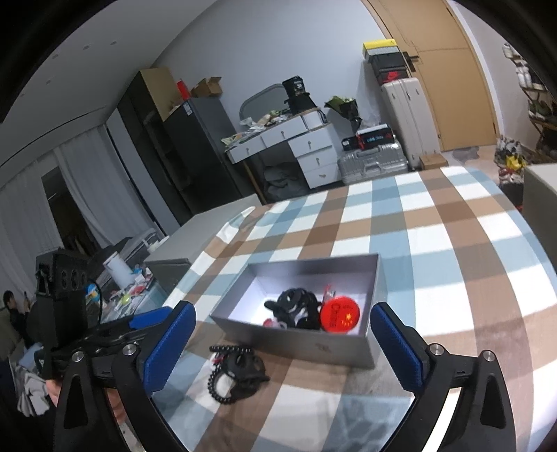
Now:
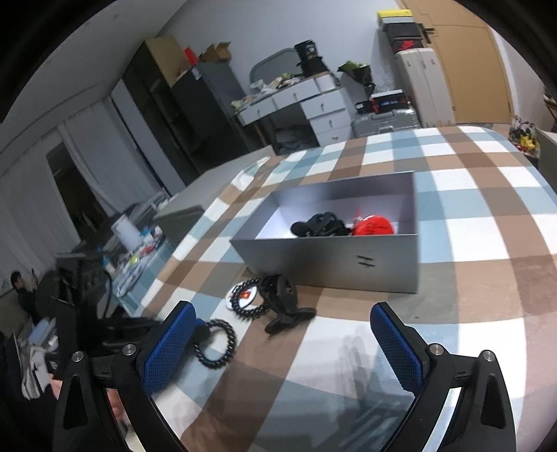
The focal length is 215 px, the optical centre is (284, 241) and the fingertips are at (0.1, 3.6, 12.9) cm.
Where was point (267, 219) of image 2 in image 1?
[244, 291]
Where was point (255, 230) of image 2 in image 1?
[231, 305]
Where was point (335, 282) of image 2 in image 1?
[302, 356]
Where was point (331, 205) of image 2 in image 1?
[304, 279]
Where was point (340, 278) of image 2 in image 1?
[306, 354]
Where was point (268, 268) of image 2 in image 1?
[244, 340]
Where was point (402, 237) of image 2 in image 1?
[352, 337]
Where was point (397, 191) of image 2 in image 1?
[365, 269]
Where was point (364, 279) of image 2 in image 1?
[327, 358]
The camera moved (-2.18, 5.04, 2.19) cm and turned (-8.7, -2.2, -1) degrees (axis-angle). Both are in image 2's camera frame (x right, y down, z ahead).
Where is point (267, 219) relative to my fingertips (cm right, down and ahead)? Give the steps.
Match in image 1: (244, 291)
Lens distortion: small
With the camera's turn undone = (244, 291) rotated by (8.7, 2.2, 1) degrees = (253, 257)
Parallax in y = 257 − 219 = 38 px
Pixels from centre = 257 − 241 = 16 px
Depth = (focal length × move down − pixels from centre × move ahead) ÷ parallax = (215 × 5.04 − 16 × 2.19) ÷ 38 = (1083.6 − 35.04) ÷ 38 = 1048.56 ÷ 38 = 27.6 cm
Right of the camera = (x − centre x) × depth ÷ focal length = (267 − 284) × 27.6 ÷ 215 = -2.2 cm
Down from the camera = (y − centre y) × depth ÷ focal length = (219 − 241) × 27.6 ÷ 215 = -2.8 cm
From the fingertips = (right, down, depth) − fingertips = (-2.2, -2.8, 27.6) − (0.1, 3.6, 12.9) = (-2.3, -6.4, 14.7) cm
Would closing now pinch that exact spot? no
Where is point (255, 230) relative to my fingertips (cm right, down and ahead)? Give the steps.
Match in image 1: (231, 305)
Lens distortion: small
With the camera's turn undone = (231, 305) rotated by (8.7, 2.2, 1) degrees = (240, 270)
Parallax in y = 270 − 230 = 40 px
Pixels from centre = 270 − 241 = 29 px
Depth = (focal length × move down − pixels from centre × move ahead) ÷ parallax = (215 × 5.04 − 29 × 2.19) ÷ 40 = (1083.6 − 63.51) ÷ 40 = 1020.09 ÷ 40 = 25.5 cm
Right of the camera = (x − centre x) × depth ÷ focal length = (255 − 284) × 25.5 ÷ 215 = -3.4 cm
Down from the camera = (y − centre y) × depth ÷ focal length = (230 − 241) × 25.5 ÷ 215 = -1.3 cm
From the fingertips = (right, down, depth) − fingertips = (-3.4, -1.3, 25.5) − (0.1, 3.6, 12.9) = (-3.5, -4.9, 12.6) cm
Would closing now pinch that exact spot? no
